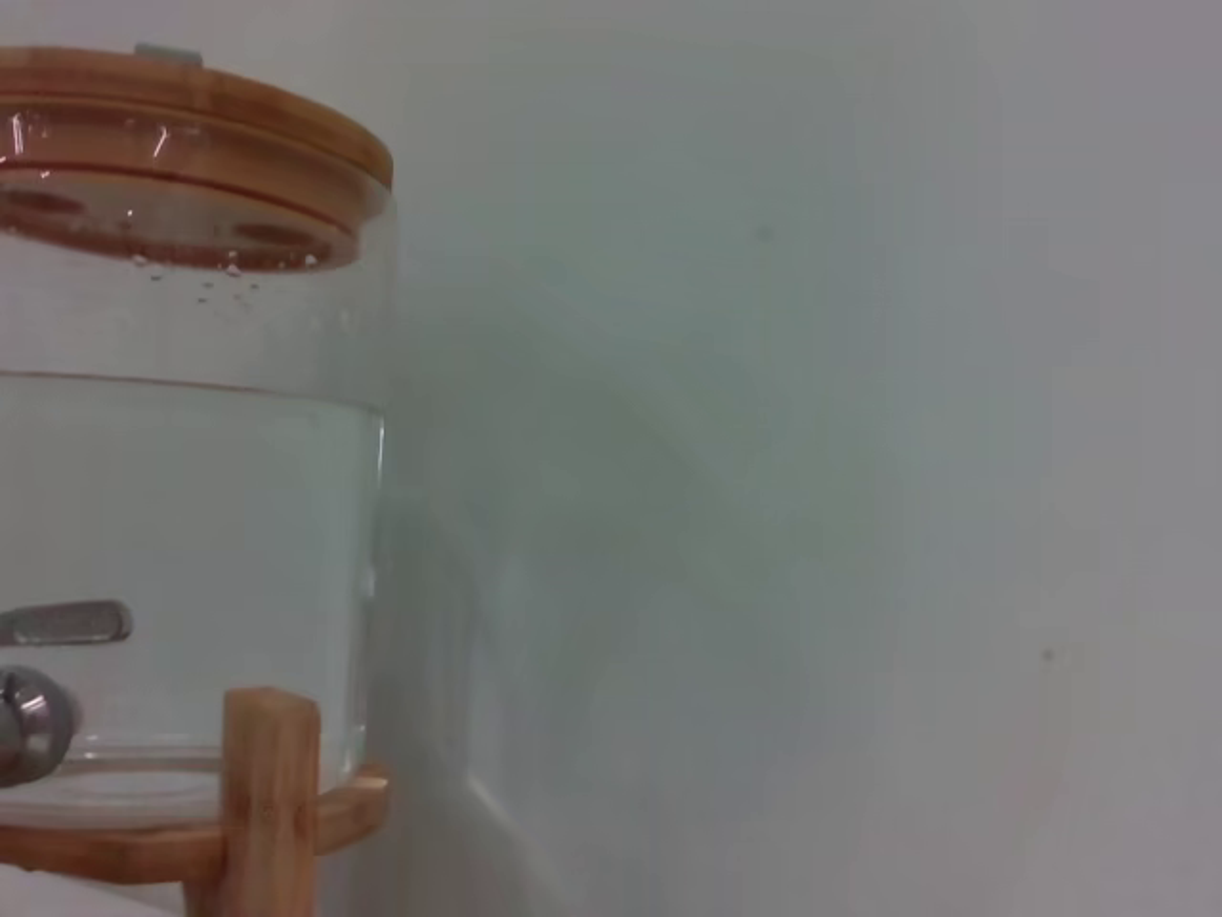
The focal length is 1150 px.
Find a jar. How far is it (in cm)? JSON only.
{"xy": [197, 218], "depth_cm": 34.7}
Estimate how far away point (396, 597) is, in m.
0.514
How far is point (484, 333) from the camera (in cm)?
49.9
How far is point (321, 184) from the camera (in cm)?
37.1
